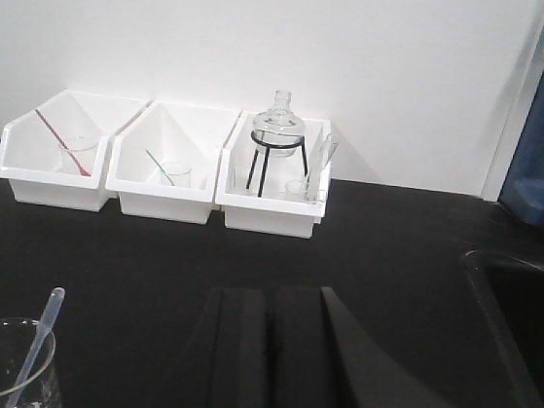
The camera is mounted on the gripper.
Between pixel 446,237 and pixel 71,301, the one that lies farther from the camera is pixel 446,237.
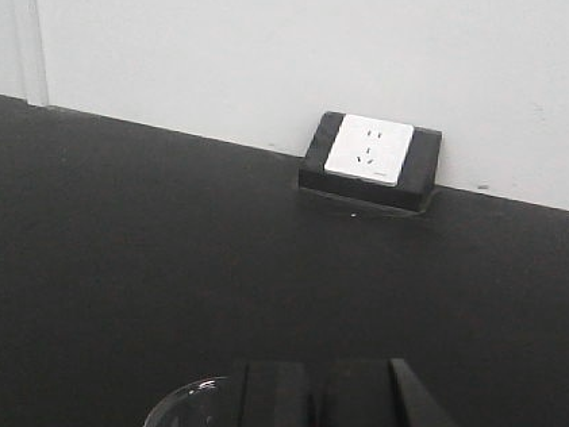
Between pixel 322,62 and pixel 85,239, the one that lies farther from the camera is pixel 322,62.
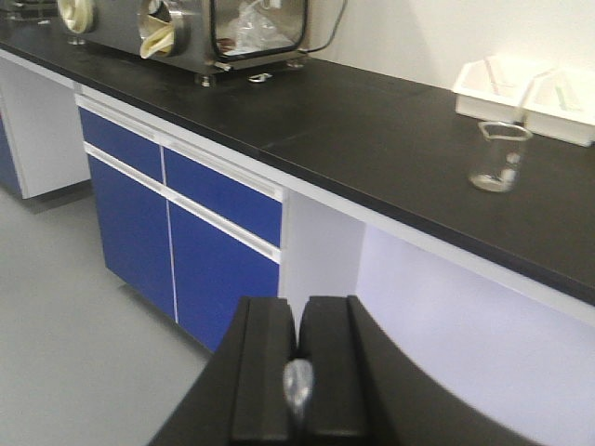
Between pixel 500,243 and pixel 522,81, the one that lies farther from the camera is pixel 522,81.
